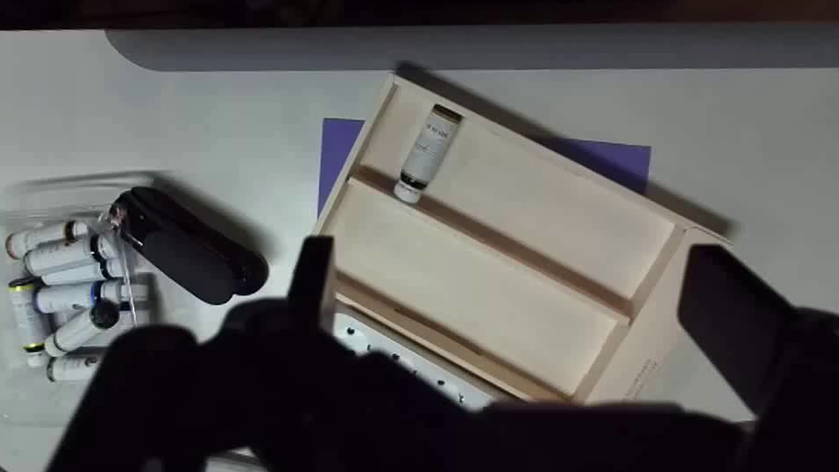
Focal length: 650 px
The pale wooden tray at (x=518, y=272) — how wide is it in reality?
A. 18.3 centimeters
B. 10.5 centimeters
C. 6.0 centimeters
A
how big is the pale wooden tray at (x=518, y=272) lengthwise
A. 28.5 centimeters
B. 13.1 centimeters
A
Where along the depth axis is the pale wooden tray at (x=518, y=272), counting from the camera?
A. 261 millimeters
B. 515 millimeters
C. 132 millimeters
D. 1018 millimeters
B
